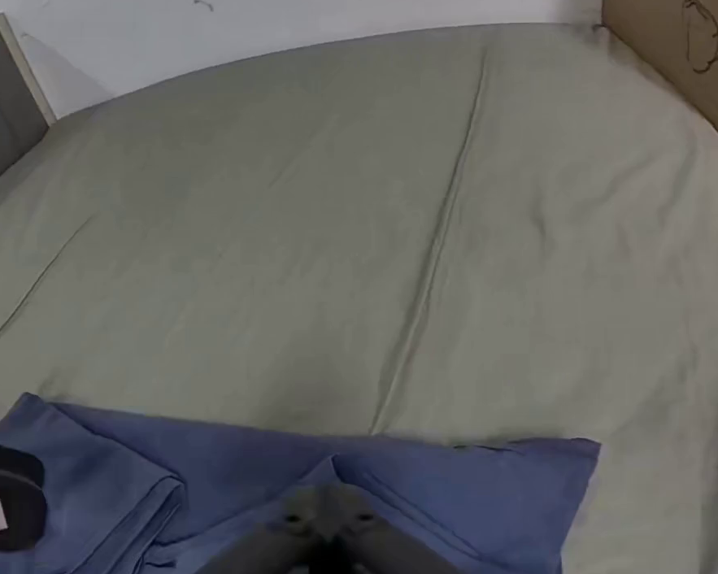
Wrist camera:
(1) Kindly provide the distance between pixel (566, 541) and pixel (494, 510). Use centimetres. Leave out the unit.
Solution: 5.2
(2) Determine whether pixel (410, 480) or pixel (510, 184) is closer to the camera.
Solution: pixel (410, 480)
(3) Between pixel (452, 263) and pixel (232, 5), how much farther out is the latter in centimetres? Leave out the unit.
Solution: 54.1
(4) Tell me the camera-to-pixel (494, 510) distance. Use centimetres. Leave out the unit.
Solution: 23.1
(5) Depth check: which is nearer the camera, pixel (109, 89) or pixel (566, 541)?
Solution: pixel (566, 541)
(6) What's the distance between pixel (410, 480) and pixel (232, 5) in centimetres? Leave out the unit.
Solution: 108.9
